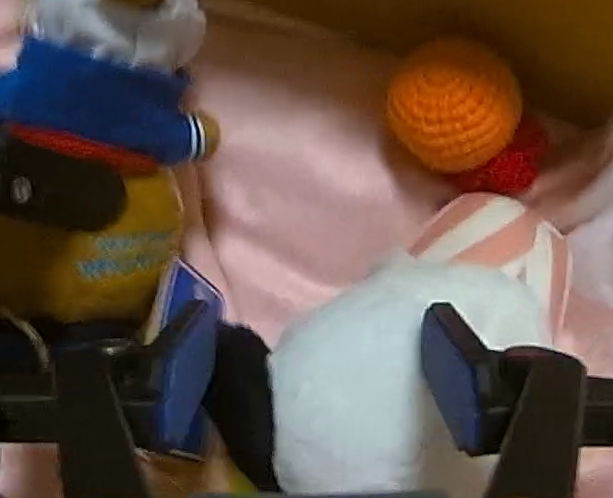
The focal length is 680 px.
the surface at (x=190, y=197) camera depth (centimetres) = 23.8
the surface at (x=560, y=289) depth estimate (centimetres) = 20.4
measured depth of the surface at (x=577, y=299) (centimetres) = 21.9
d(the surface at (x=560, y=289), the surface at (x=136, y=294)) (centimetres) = 12.6
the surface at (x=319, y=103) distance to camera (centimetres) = 24.7
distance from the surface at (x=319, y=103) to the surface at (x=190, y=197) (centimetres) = 5.7
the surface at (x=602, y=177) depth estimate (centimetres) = 21.2
